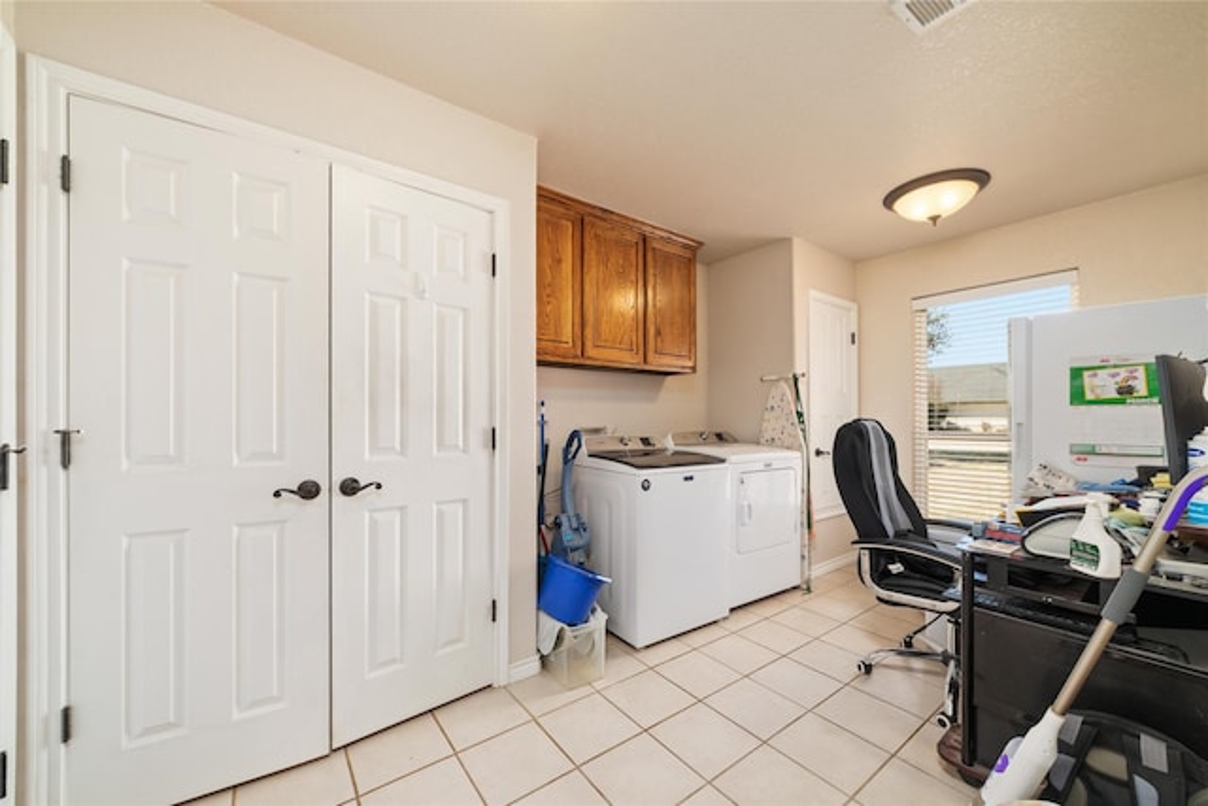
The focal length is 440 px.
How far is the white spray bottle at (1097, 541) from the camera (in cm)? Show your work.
Endpoints: (1100, 493), (1095, 577)
Physical size ≈ 20.4 cm
Size in pixels = √((1100 − 1095)² + (577 − 493)²) = 84 px
Depth = focal length × physical size ÷ size in pixels = 440 × 20.4 ÷ 84 = 106.9 cm
